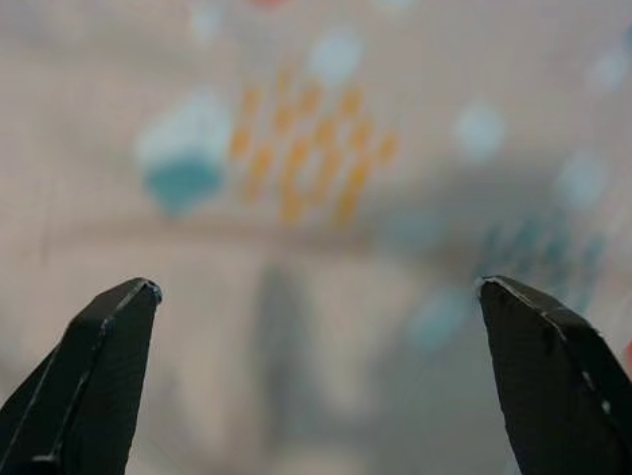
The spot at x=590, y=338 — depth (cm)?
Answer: Somewhere near 8.3 cm.
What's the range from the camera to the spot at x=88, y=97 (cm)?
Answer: It's 19.3 cm away.
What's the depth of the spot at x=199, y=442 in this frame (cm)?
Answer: 19.9 cm.
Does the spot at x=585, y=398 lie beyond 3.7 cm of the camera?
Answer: Yes.
